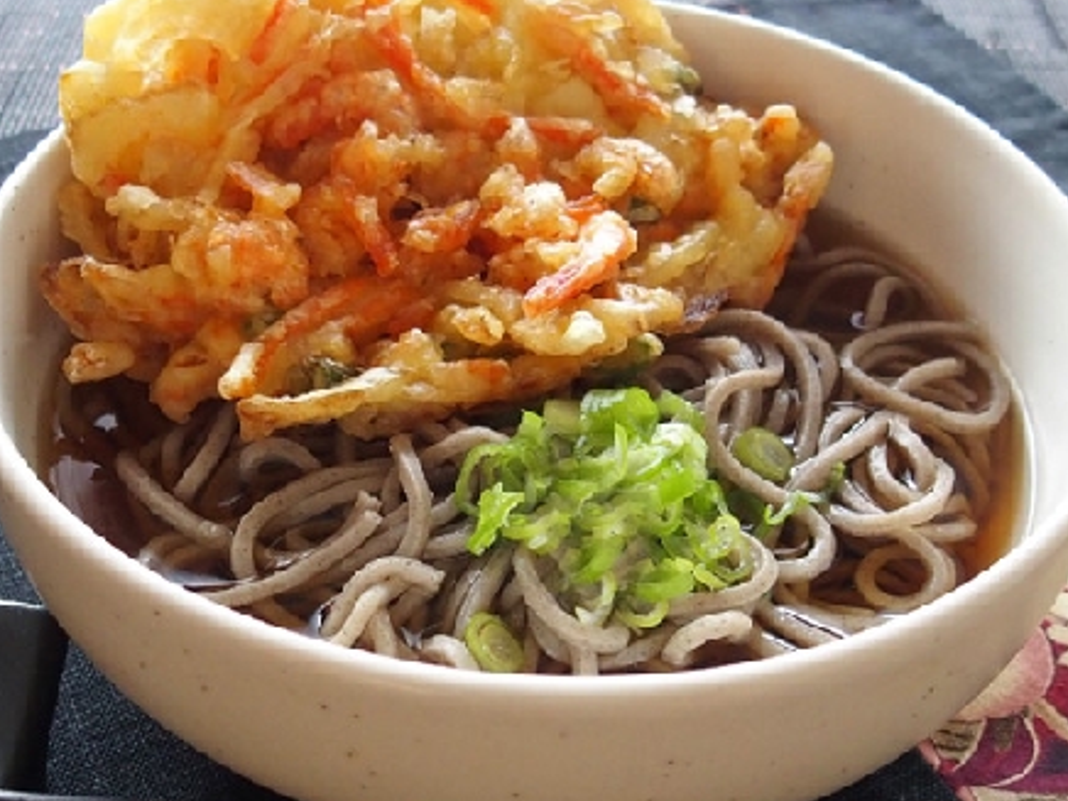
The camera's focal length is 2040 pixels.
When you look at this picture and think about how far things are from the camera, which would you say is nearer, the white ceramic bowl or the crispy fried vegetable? the white ceramic bowl
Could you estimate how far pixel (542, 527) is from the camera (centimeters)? 30.0 centimeters
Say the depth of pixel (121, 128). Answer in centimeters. 31.4 centimeters
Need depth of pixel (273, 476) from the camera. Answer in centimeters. 32.9 centimeters
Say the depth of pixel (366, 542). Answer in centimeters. 31.0 centimeters
